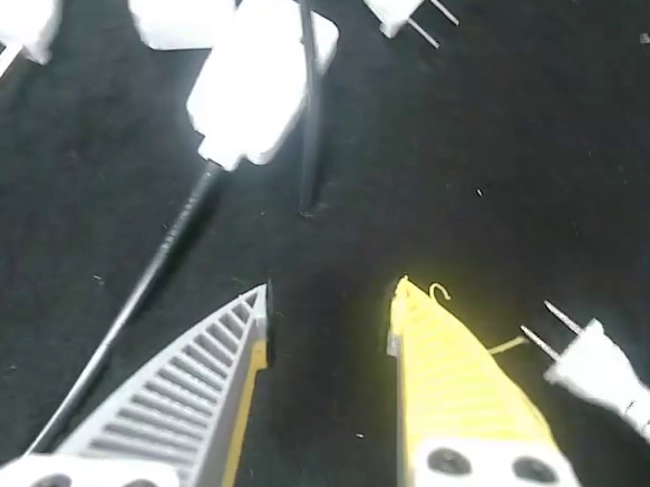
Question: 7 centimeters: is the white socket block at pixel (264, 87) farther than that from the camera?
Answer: Yes

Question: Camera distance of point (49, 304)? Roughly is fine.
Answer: 15 centimeters

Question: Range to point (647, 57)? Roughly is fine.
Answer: 20 centimeters

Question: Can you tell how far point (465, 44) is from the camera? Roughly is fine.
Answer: 18 centimeters

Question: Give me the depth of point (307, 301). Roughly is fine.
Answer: 16 centimeters

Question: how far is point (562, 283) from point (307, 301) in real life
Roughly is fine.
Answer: 9 centimeters

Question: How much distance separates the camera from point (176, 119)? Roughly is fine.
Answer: 16 centimeters

